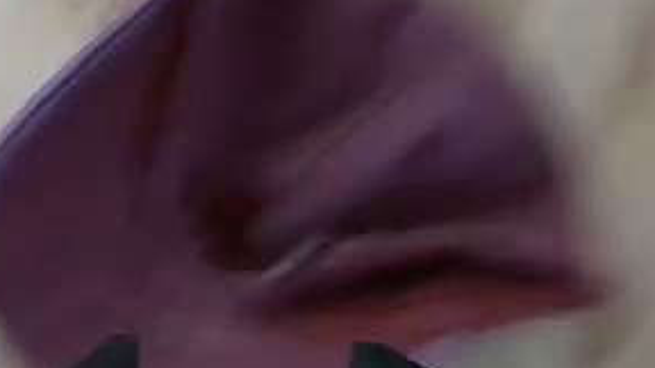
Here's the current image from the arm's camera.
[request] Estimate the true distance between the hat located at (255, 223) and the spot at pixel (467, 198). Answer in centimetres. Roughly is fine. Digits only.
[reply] 8
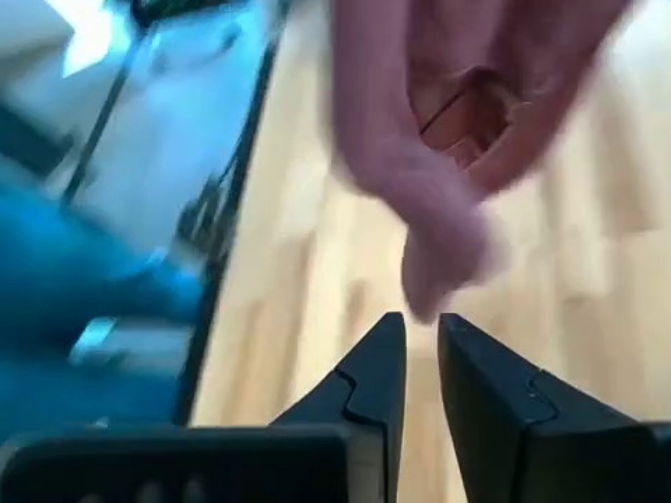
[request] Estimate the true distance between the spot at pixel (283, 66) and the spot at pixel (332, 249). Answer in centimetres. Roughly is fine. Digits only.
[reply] 30
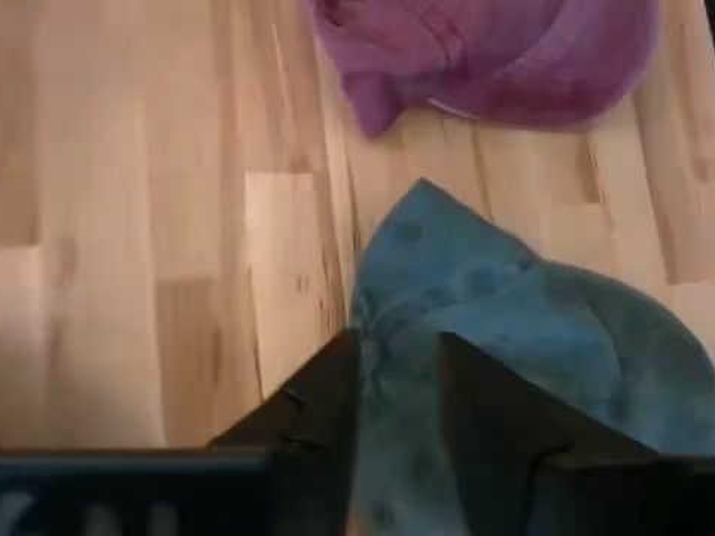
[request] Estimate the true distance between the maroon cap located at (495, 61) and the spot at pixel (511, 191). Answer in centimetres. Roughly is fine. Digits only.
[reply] 7
